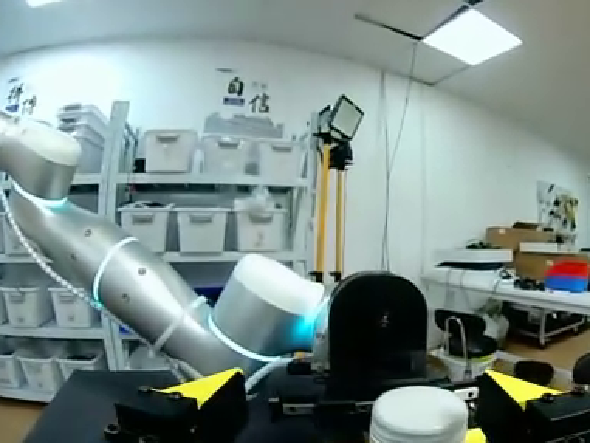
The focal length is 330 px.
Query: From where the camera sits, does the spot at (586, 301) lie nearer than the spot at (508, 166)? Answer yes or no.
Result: Yes
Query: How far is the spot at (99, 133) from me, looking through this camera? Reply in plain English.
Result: It's about 1.63 metres away.
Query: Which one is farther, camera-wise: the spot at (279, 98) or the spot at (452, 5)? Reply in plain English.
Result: the spot at (279, 98)
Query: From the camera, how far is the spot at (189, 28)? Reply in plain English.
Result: Close to 2.00 metres.
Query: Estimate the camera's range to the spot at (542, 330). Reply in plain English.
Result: Somewhere near 2.10 metres.
